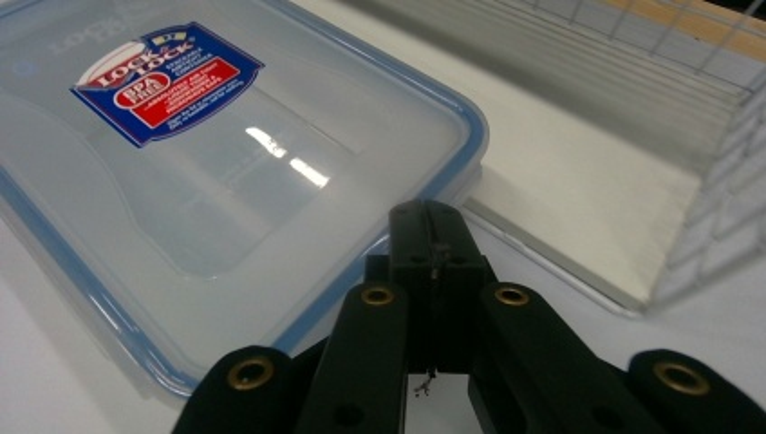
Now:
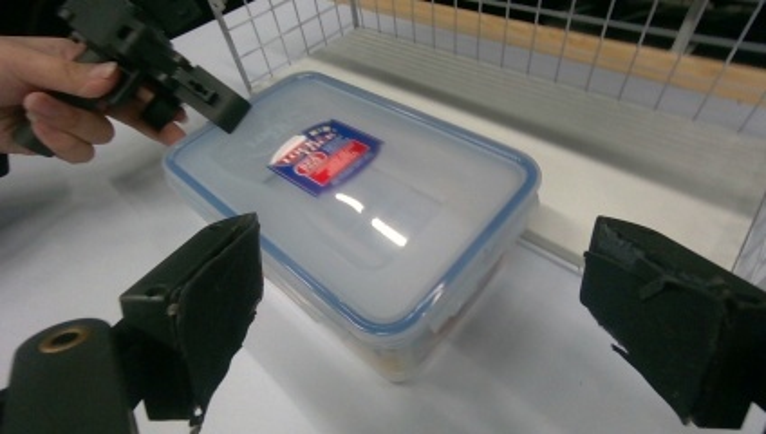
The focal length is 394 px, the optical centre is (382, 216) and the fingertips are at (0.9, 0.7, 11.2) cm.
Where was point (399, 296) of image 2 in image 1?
[246, 324]
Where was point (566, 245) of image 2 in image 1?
[511, 217]
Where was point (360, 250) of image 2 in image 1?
[194, 241]
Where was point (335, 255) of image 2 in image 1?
[148, 245]
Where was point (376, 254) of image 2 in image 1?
[220, 247]
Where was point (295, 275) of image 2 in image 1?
[78, 284]
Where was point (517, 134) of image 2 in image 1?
[449, 60]
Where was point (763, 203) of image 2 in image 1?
[714, 160]
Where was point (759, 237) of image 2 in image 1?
[709, 202]
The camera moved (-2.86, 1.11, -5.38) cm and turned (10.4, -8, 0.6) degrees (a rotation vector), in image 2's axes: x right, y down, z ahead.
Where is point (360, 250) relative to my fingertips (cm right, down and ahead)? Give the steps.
Same point in image 1: (194, 241)
Lens distortion: small
Corrected for the turn = (194, 241) rotated by (-10.4, 8, -0.6) degrees = (254, 313)
Disparity in x = 254 - 360 = -106 px
Pixels from centre = 254 - 382 = -128 px
Depth = (focal length * move right - pixels from centre * move ahead) / disparity = (394 * (-2.86) - (-128) * (-5.38)) / (-106) = (-1126.84 - 688.64) / (-106) = -1815.48 / (-106) = 17.1 cm
Right of the camera = (x - centre x) * depth / focal length = (360 - 382) * 17.1 / 394 = -1.0 cm
Down from the camera = (y - centre y) * depth / focal length = (250 - 216) * 17.1 / 394 = 1.5 cm
From the fingertips = (right, down, depth) - fingertips = (-1.0, 1.5, 17.1) - (0.9, 0.7, 11.2) = (-1.9, 0.8, 5.9) cm
Between the fingers? no
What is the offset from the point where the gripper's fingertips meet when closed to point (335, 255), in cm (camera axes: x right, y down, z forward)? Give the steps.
Same point in image 1: (148, 245)
Lens distortion: small
Corrected for the turn = (148, 245) rotated by (-10.4, 8, -0.6) degrees = (212, 316)
Disparity in x = 212 - 335 = -123 px
Pixels from centre = 212 - 382 = -170 px
Depth = (focal length * move right - pixels from centre * move ahead) / disparity = (394 * (-2.86) - (-170) * (-5.38)) / (-123) = (-1126.84 - 914.6) / (-123) = -2041.44 / (-123) = 16.6 cm
Right of the camera = (x - centre x) * depth / focal length = (335 - 382) * 16.6 / 394 = -2.0 cm
Down from the camera = (y - centre y) * depth / focal length = (255 - 216) * 16.6 / 394 = 1.6 cm
From the fingertips = (right, down, depth) - fingertips = (-2.0, 1.6, 16.6) - (0.9, 0.7, 11.2) = (-2.9, 0.9, 5.4) cm
Between the fingers? no
